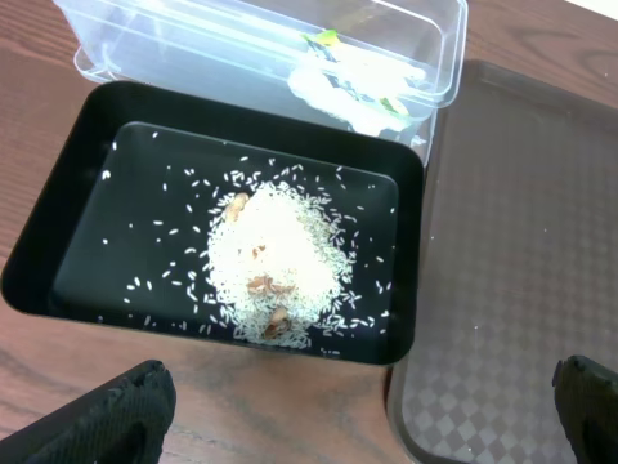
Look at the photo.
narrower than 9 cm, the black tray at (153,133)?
no
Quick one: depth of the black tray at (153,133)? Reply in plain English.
Its depth is about 35.7 cm.
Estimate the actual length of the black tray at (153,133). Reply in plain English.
Estimated 27.1 cm.
